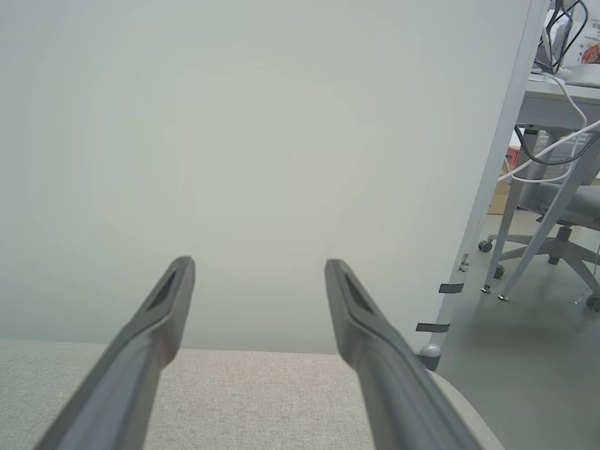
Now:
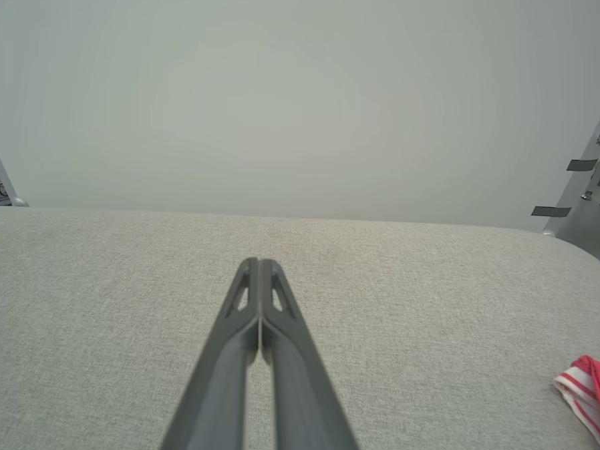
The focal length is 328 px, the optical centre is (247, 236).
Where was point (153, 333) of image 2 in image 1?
out of view
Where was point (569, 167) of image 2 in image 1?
[440, 290]
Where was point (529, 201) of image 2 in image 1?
[413, 319]
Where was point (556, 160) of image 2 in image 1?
[430, 283]
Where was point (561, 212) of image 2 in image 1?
[441, 328]
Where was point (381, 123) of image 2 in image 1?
[271, 249]
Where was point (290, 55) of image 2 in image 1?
[185, 188]
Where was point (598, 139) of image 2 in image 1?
[461, 267]
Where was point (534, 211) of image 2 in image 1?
[418, 328]
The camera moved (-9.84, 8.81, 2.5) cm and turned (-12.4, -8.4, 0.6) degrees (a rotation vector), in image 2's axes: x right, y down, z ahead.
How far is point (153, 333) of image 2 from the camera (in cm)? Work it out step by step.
Same point in image 1: out of view, so can't triangulate
Depth ≈ 27.4 cm
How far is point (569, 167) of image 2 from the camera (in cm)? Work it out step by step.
Same point in image 1: (440, 290)
Lens distortion: too large to triangulate
Depth ≈ 54.7 cm
